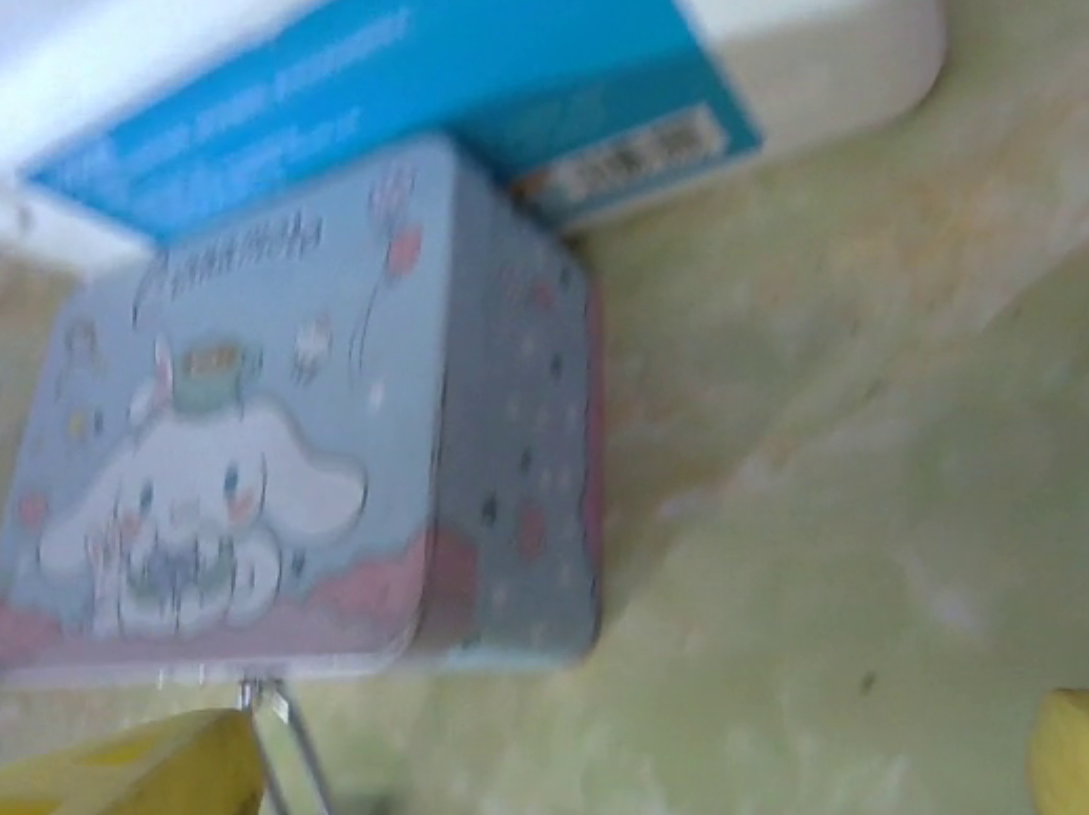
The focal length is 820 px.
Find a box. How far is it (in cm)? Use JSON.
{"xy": [314, 437], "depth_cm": 19.4}
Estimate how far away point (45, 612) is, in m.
0.226
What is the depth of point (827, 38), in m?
0.195
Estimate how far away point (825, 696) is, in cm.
19.4
